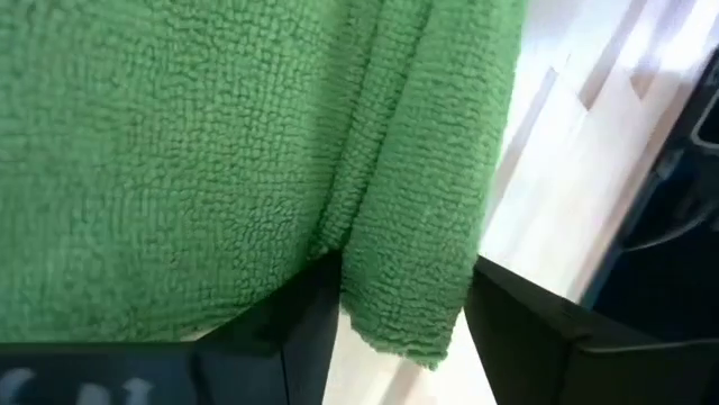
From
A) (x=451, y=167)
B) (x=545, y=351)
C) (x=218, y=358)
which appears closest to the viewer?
(x=218, y=358)

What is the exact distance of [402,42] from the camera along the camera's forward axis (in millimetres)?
96

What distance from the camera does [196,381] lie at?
3.6 cm

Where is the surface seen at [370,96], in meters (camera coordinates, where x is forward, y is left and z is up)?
(0.099, -0.002, 0.030)

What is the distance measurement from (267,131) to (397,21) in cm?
4.5

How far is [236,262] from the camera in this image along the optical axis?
0.091 m

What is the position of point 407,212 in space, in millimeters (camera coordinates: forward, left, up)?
(93, -11, -1)

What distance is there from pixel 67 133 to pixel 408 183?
0.236ft

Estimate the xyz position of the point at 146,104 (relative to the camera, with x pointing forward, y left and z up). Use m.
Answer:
(0.072, 0.043, 0.020)

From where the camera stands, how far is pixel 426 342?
9.3 cm

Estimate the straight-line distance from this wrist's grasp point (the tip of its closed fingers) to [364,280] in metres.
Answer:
0.015

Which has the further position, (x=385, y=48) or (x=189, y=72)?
(x=385, y=48)

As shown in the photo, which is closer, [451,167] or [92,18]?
[92,18]

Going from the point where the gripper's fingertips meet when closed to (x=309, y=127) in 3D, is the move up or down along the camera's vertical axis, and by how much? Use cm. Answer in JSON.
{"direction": "up", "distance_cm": 3.9}

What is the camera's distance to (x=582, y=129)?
0.549 feet

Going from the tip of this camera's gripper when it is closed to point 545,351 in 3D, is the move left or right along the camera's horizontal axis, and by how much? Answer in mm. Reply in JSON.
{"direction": "right", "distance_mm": 22}

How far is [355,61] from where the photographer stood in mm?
98

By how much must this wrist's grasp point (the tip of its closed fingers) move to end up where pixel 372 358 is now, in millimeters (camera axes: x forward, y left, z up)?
(34, 6, -41)

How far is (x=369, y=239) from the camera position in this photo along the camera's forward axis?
98mm

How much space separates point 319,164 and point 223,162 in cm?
2.6

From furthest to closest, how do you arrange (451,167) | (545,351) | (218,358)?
(451,167) > (545,351) > (218,358)

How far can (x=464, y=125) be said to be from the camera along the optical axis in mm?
91

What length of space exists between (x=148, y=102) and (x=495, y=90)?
8.0 centimetres

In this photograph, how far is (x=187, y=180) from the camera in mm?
80

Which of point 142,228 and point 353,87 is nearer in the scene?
point 142,228

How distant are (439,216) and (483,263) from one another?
0.018 metres

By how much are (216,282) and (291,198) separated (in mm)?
28
